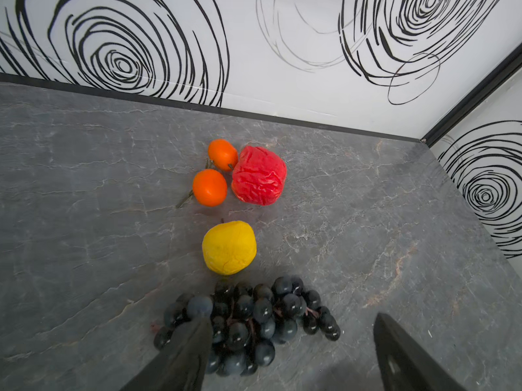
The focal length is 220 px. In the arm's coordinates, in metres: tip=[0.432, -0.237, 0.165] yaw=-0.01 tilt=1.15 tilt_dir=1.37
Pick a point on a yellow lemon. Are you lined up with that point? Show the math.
Yellow lemon: at (229, 243)
Going straight down, the gripper lands at: (242, 344)
Error right in the picture ≈ -0.023 m
Error up in the picture ≈ 0.080 m
Picture right, in the arm's axes = (cos(yaw), sin(yaw)) = (cos(-0.01), sin(-0.01)) = (1.000, -0.010)
Picture up, in the arm's axes = (-sin(yaw), cos(yaw)) = (0.010, 1.000)
Move = error right × picture right + error up × picture up = -0.023 × (1.000, -0.010) + 0.080 × (0.010, 1.000) = (-0.022, 0.080) m
Target = tip + move = (0.432, -0.237) + (-0.022, 0.080) = (0.410, -0.157) m
Distance to move = √((-0.022)² + 0.080²) = 0.083 m
Lined up (within 0.02 m)? 0.083 ≥ 0.02, so no
